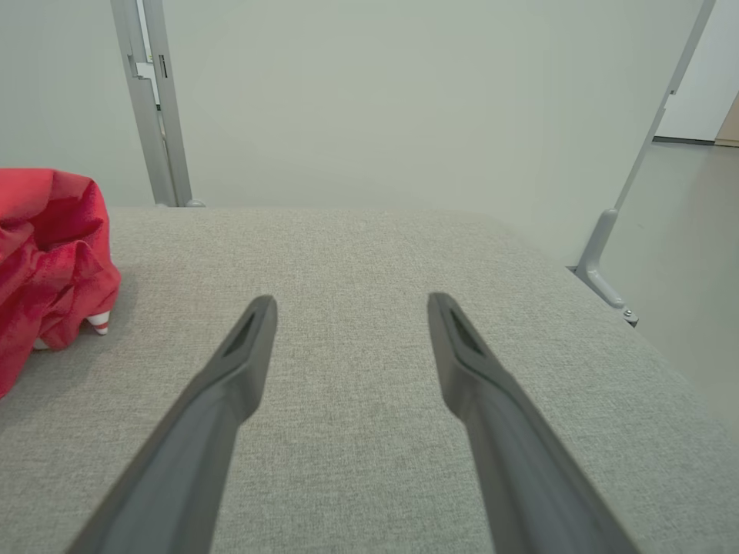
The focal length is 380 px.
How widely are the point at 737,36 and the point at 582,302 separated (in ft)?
13.270

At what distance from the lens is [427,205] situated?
2.777ft

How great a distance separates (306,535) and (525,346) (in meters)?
0.199

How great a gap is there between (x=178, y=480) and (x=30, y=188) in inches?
8.28

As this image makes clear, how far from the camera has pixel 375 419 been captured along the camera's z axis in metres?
0.218

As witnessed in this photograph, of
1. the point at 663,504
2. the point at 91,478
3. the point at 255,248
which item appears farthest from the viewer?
the point at 255,248

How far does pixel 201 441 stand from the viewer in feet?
0.211

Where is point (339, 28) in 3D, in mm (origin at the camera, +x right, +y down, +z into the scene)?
(-51, -418, 631)

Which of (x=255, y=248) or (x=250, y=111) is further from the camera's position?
(x=250, y=111)

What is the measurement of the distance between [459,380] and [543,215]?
0.927 meters

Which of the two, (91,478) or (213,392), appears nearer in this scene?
(213,392)

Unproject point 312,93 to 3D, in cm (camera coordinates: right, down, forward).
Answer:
(-10.3, -33.2, 67.8)

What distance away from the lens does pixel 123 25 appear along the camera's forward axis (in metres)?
0.561

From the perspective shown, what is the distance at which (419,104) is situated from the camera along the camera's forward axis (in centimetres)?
72.4

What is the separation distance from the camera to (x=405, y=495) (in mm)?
189

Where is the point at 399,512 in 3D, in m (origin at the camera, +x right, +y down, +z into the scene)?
(0.014, 0.113, 0.182)

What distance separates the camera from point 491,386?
0.257 ft

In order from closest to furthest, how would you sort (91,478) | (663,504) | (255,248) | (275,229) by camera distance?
(91,478), (663,504), (255,248), (275,229)

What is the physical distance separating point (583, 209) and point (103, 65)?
101.5 cm

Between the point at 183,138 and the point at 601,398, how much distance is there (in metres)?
0.736

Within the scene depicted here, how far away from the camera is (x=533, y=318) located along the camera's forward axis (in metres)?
0.321

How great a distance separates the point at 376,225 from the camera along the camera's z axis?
436 millimetres
